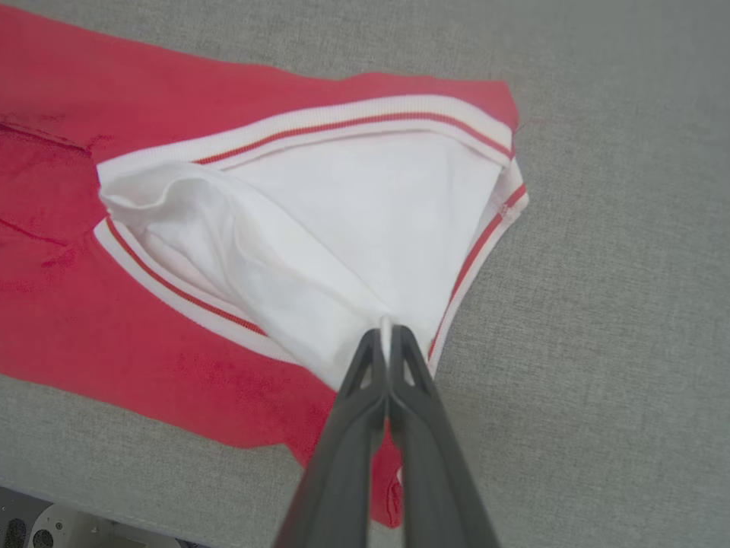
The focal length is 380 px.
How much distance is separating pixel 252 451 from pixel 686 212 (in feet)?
0.760

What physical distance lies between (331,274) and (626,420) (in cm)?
15.7

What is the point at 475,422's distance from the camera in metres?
0.164

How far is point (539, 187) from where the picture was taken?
0.172m

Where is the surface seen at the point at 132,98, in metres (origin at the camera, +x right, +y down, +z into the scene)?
(-0.099, -0.074, 0.167)

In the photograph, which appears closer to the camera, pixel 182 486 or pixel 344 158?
pixel 344 158

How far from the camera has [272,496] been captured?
0.166 metres

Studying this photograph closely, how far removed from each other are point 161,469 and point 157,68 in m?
0.179

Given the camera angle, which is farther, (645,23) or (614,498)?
(645,23)

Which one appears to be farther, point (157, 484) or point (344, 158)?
point (157, 484)

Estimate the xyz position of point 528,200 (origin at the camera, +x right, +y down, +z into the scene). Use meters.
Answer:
(0.075, -0.034, 0.171)

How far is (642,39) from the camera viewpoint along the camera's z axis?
0.184 meters

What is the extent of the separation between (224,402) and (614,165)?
209 mm

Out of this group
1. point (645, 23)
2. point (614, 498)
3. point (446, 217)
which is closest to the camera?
point (446, 217)

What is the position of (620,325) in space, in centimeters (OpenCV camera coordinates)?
(11.8, 2.4, 16.5)

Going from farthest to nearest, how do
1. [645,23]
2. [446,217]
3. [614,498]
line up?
[645,23]
[614,498]
[446,217]

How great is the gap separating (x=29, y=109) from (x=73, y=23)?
51 millimetres

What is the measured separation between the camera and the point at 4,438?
6.77 inches

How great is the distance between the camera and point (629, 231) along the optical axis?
17.0cm

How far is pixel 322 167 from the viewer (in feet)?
0.470

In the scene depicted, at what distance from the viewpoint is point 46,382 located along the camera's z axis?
168 mm

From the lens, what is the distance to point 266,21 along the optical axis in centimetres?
18.3
